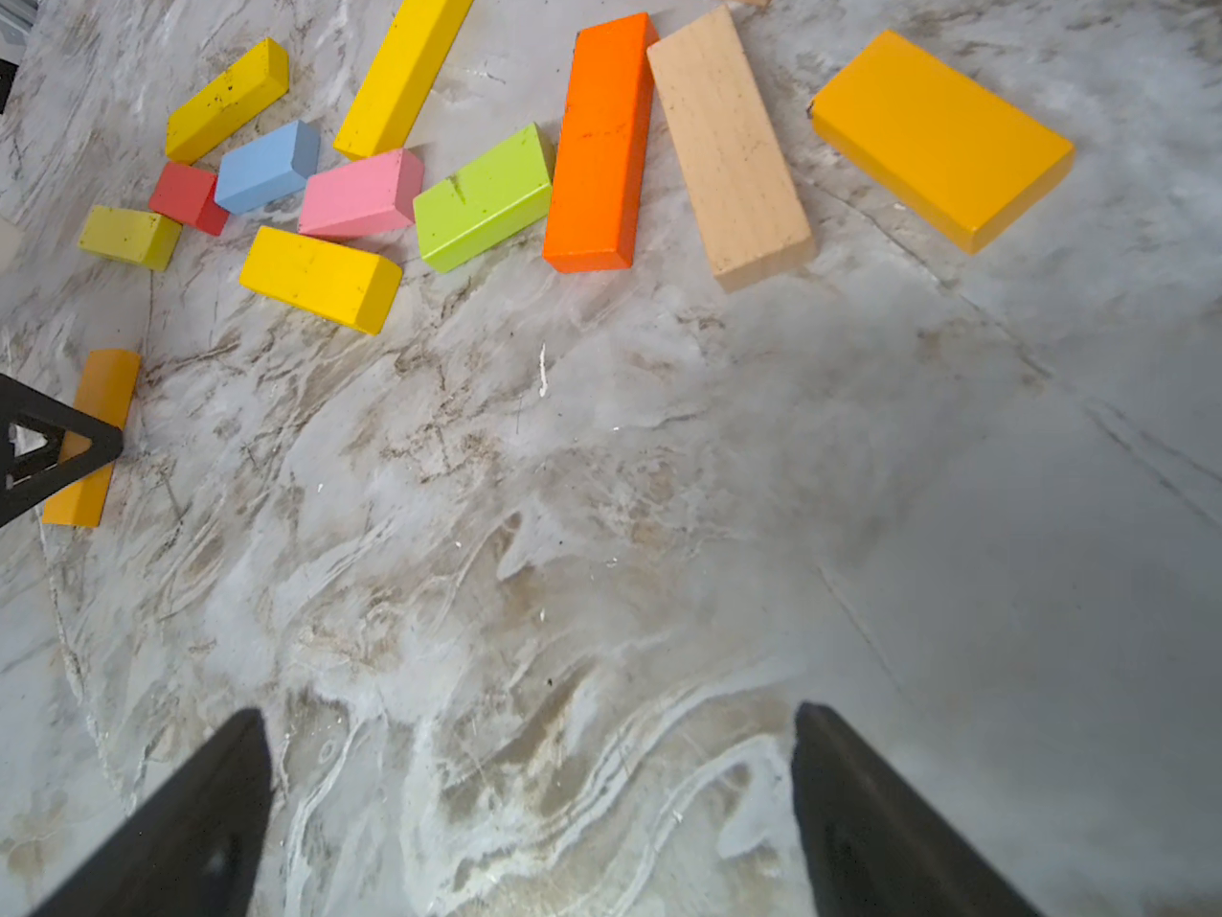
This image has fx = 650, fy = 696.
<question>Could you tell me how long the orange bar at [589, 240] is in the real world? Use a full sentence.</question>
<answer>The physical length of the orange bar at [589, 240] comes to roughly 9.1 cm.</answer>
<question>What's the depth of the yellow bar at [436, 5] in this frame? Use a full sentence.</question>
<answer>The distance from the camera to the yellow bar at [436, 5] is 29.6 cm.</answer>
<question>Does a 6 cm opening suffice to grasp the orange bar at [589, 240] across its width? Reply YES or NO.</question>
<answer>YES</answer>
